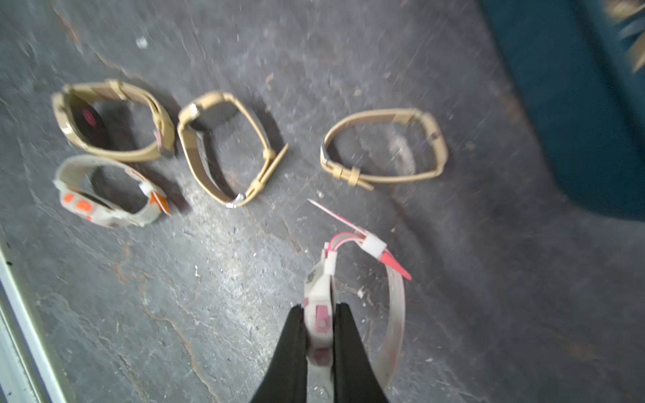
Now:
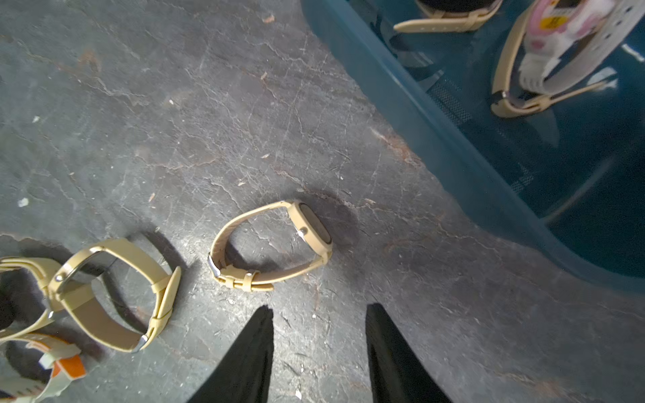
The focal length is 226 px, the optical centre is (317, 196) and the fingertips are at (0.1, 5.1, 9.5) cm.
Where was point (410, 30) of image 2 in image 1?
out of view
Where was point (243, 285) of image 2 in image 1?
[350, 176]
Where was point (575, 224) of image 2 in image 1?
out of view
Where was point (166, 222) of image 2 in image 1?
[277, 105]
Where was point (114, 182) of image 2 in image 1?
[236, 52]
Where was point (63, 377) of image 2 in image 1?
[156, 208]
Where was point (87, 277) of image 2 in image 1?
[194, 128]
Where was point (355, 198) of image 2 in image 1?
[459, 139]
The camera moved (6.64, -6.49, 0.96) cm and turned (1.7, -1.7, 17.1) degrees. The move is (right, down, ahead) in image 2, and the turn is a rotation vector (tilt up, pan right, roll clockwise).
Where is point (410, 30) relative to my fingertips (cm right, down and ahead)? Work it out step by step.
Same point in image 1: out of view, so can't triangulate
Estimated depth ≈ 14.8 cm
Right of the camera ≈ 6.1 cm
Down from the camera ≈ -10.2 cm
Offset = (right, down, depth) - fingertips = (6.1, -10.2, 14.8) - (0.1, 5.1, 9.5) = (6.0, -15.3, 5.3) cm
Is that point where the fingertips would close? no
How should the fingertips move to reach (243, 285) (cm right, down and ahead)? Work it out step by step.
Same point in image 1: (350, 176)
Lens distortion: small
With the camera's turn undone = (350, 176) rotated by (-1.7, 1.7, -17.1) degrees = (350, 173)
Disparity in y = 173 - 285 = -112 px
Pixels from centre = 173 - 196 = -23 px
Depth = (focal length × move down - pixels from centre × move ahead) / disparity = (226 × (-6.49) - (-23) × 0.96) / (-112) = (-1466.74 - (-22.08)) / (-112) = -1444.66 / (-112) = 12.9 cm
Right of the camera ≈ -4.3 cm
Down from the camera ≈ 4.7 cm
Offset = (right, down, depth) - fingertips = (-4.3, 4.7, 12.9) - (0.1, 5.1, 9.5) = (-4.4, -0.4, 3.4) cm
Is that point where the fingertips would close? no
